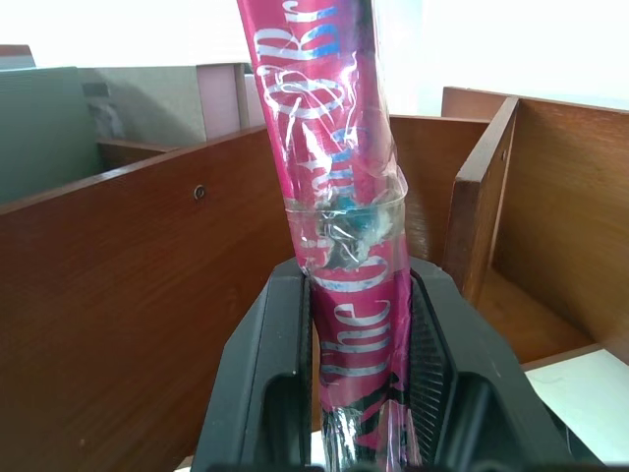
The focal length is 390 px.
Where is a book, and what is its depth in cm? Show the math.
Pixel: (329, 187)
Edge pixels: (293, 240), (404, 219)
Span in the image = sqrt((404 - 293)^2 + (240 - 219)^2) = 113 px
Real span ≈ 2.2 cm
Depth = focal length * real span / span in the image = 390 * 2.2 / 113 = 7.6 cm
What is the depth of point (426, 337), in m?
0.070
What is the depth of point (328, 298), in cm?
7.8
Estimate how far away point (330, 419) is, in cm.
9.0
